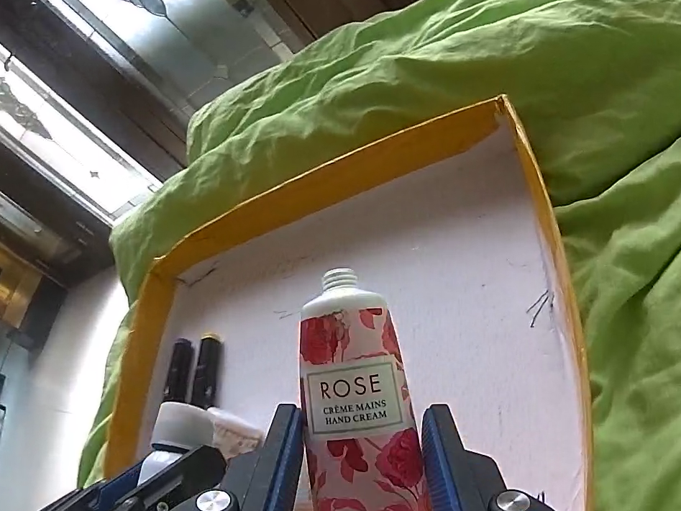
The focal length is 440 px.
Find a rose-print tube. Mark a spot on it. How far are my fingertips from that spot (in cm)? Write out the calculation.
Where the fingertips would meet: at (361, 430), depth ≈ 12.9 cm
Rose-print tube: at (363, 449), depth ≈ 10.7 cm
Ahead = object depth − fingertip depth = 10.7 − 12.9 = -2.2 cm
Right of the fingertips ≈ 0.0 cm
Down from the fingertips ≈ -0.1 cm
Straight-line distance = √(ahead² + right² + down²) = √((-2.2)² + 0.0² + (-0.1)²) = 2.2 cm
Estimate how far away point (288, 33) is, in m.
0.913
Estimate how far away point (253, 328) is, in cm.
30.6
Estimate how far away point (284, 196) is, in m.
0.297
